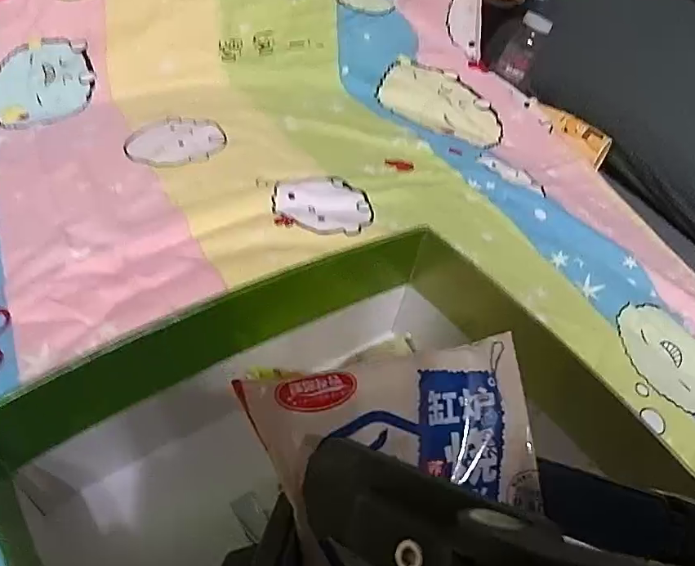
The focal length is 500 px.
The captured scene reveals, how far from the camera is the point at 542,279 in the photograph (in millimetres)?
357

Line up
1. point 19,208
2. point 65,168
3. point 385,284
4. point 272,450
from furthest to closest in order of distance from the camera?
point 65,168 > point 19,208 > point 385,284 > point 272,450

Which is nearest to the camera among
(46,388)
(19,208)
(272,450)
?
(272,450)

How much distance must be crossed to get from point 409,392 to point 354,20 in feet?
1.717

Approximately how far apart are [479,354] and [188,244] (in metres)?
0.215

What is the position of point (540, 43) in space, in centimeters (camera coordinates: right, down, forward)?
(26.1, -35.4, 62.2)

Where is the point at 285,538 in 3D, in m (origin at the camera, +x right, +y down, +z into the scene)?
(-0.013, 0.049, 0.088)

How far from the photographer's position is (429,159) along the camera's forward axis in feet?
1.483

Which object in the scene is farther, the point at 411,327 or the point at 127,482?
the point at 411,327

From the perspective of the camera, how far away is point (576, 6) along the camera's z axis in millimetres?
628

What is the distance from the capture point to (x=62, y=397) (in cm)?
14.4

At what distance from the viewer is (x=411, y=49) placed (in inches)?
22.95

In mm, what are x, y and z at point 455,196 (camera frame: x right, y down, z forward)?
(89, -74, 412)

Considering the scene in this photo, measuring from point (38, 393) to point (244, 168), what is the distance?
0.262 meters

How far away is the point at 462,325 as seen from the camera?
0.227 m

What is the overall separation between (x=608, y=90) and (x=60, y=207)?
654 mm

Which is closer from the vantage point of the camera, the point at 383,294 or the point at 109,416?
the point at 109,416

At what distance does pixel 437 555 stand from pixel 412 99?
0.565 metres

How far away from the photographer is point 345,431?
0.110 metres

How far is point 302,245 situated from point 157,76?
0.291 meters

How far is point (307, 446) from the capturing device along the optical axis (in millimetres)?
105

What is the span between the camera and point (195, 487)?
18.7 cm

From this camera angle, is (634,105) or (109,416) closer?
(109,416)
